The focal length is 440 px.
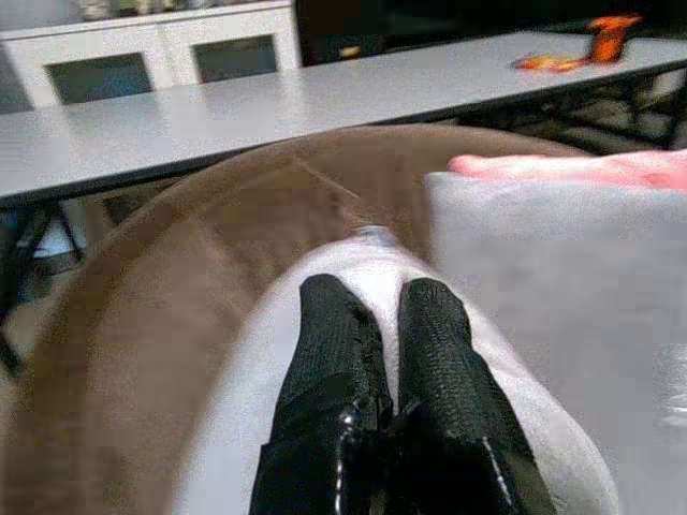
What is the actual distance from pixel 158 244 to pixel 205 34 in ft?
2.77

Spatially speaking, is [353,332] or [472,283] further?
[472,283]

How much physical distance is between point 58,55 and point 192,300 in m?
0.91

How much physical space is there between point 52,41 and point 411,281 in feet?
4.15

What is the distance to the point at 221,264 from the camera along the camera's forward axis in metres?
0.52

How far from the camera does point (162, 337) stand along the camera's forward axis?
1.456ft

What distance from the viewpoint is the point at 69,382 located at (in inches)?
15.34

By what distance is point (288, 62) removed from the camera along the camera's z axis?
120.9 centimetres

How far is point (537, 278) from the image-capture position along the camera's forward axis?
0.37m

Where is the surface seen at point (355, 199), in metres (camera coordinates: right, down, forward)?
(0.016, -0.071, 0.582)

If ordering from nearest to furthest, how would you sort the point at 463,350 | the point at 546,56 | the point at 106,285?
1. the point at 463,350
2. the point at 106,285
3. the point at 546,56

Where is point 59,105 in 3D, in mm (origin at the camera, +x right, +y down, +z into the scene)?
(-706, -364, 1076)

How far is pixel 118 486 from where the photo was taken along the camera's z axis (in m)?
0.37

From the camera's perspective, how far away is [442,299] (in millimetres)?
79

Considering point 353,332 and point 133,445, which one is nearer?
point 353,332

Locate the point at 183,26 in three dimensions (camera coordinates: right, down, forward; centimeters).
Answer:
(-40.4, -56.8, 108.9)

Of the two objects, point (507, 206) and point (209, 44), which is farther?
point (209, 44)

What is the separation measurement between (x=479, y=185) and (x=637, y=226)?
0.456 feet

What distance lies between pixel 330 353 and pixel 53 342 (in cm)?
45.3

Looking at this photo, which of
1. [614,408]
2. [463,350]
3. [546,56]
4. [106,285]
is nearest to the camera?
[463,350]

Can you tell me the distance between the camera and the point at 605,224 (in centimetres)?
34.7

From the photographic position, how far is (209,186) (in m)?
0.56

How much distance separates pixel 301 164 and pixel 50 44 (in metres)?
0.85
